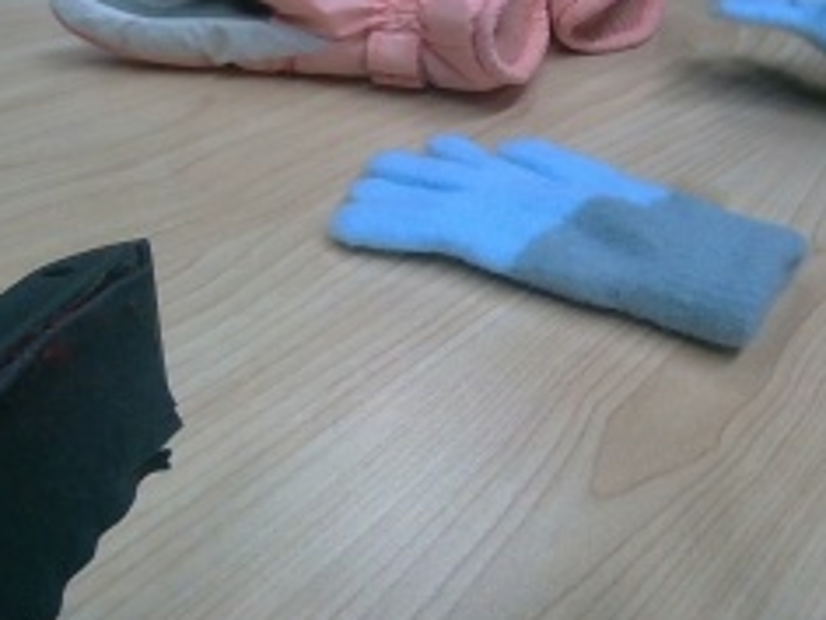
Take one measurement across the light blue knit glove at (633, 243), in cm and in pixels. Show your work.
Real size ≈ 13.3 cm
Opposite edges: (365, 171), (784, 284)
Size in the image = √((784 - 365)² + (284 - 171)²) = 434 px
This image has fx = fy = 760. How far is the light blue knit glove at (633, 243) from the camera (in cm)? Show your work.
Depth = focal length × real size / size in the image = 760 × 13.3 / 434 = 23.3 cm
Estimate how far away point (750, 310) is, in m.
0.191
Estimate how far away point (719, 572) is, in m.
0.145
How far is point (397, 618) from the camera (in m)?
0.135
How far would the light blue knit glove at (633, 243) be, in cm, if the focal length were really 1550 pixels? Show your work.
Depth = focal length × real size / size in the image = 1550 × 13.3 / 434 = 47.5 cm
